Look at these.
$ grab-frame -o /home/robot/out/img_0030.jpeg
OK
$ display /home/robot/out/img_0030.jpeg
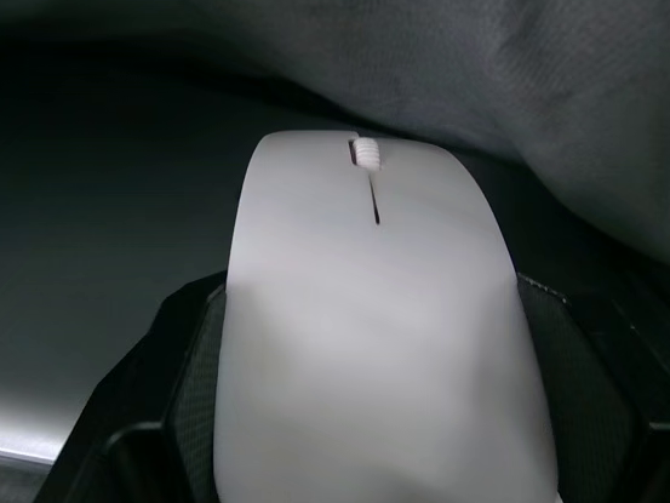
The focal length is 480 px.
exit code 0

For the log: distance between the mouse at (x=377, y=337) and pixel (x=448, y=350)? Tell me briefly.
Roughly 1.2 cm.
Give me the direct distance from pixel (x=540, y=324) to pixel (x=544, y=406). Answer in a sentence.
It's about 1.3 cm.
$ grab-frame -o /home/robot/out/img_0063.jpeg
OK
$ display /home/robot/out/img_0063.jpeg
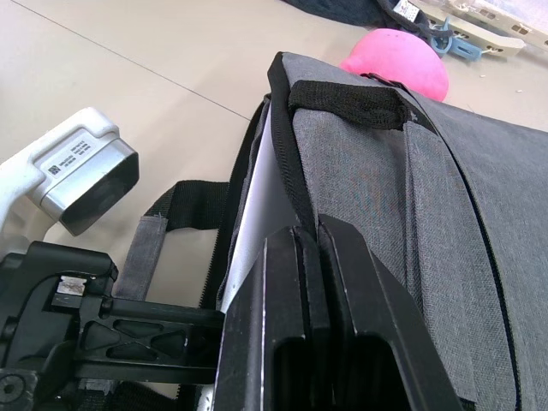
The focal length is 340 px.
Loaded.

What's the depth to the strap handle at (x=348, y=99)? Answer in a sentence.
The depth is 13.4 cm.
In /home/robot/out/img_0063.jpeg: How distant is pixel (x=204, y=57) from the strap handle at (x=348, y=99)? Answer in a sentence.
It comes to 24.9 cm.
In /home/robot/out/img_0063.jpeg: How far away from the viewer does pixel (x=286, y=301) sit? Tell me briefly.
6.2 cm from the camera.
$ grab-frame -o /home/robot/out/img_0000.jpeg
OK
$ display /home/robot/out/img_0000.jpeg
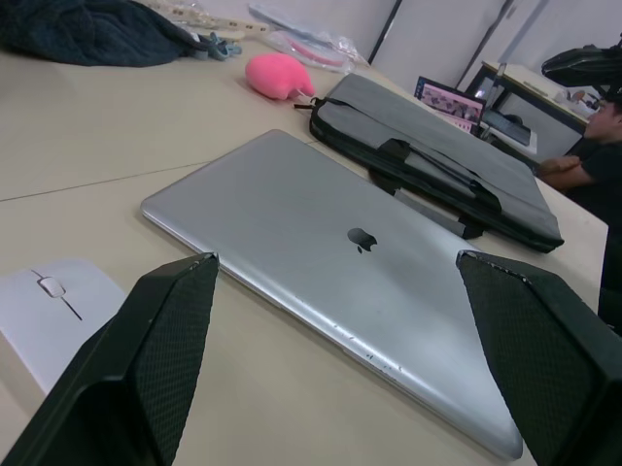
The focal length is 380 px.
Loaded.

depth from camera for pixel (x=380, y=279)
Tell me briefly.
33.8 cm or so.
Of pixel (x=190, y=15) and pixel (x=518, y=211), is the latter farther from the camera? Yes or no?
No.
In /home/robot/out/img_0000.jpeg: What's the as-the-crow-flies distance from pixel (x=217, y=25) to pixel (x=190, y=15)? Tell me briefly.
Estimated: 5.3 cm.
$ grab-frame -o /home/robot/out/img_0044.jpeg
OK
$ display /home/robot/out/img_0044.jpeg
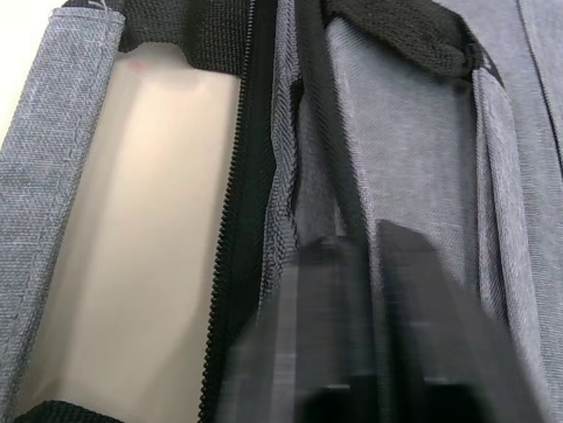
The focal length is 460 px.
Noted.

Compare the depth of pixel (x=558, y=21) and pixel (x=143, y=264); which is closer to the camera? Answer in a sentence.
Pixel (x=143, y=264) is nearer.
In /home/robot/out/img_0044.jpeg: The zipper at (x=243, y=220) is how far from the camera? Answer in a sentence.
I'd estimate 10.4 cm.
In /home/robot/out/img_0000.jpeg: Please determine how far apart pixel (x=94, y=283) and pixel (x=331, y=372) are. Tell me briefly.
About 15.6 cm apart.
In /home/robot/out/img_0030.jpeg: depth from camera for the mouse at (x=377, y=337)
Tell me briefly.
7.6 cm from the camera.
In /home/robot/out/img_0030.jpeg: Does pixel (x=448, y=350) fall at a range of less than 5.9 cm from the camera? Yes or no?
No.
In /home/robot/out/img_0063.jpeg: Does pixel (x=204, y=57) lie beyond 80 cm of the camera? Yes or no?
No.
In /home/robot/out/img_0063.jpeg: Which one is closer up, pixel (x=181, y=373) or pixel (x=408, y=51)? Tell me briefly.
pixel (x=181, y=373)
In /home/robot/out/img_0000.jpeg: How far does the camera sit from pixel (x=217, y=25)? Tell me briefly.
About 62.1 cm.
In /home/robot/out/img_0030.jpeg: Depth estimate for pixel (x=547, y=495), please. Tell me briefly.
About 7.0 cm.
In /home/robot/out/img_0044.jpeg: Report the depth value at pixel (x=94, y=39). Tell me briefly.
11.4 cm.
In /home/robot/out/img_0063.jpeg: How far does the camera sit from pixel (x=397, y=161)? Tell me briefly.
Approximately 13.1 cm.
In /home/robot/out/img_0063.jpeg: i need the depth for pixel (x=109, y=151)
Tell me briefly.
Around 14.1 cm.
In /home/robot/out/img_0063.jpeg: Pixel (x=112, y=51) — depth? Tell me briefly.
Somewhere near 31.5 cm.
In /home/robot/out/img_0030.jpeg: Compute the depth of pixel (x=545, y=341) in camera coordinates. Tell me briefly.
Roughly 7.7 cm from the viewpoint.
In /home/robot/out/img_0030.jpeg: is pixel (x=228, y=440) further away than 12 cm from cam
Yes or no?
No.
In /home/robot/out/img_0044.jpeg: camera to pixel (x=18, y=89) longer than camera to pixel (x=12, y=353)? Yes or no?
Yes.
